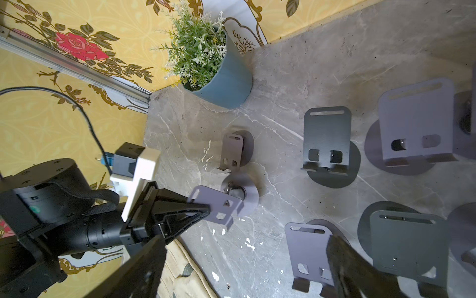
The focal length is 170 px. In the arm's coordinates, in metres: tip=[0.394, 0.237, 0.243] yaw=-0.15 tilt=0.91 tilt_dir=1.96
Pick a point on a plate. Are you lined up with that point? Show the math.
Plate: at (219, 206)
Where the gripper would land if lowered vertically: (320, 217)
Gap right in the picture ~ -0.119 m
Gap up in the picture ~ 0.015 m
Picture right, in the arm's axes = (cos(yaw), sin(yaw)) = (cos(-0.15), sin(-0.15)) = (0.989, -0.149)
Picture up, in the arm's axes = (-sin(yaw), cos(yaw)) = (0.149, 0.989)
Move = gap right * picture right + gap up * picture up = -0.119 * (0.989, -0.149) + 0.015 * (0.149, 0.989) = (-0.115, 0.033) m
Goal = tip + move = (0.394, 0.237) + (-0.115, 0.033) = (0.279, 0.270) m
Length of the move = sqrt((-0.115)**2 + 0.033**2) = 0.120 m
Lined up (within 0.02 m)? 0.120 >= 0.02, so no
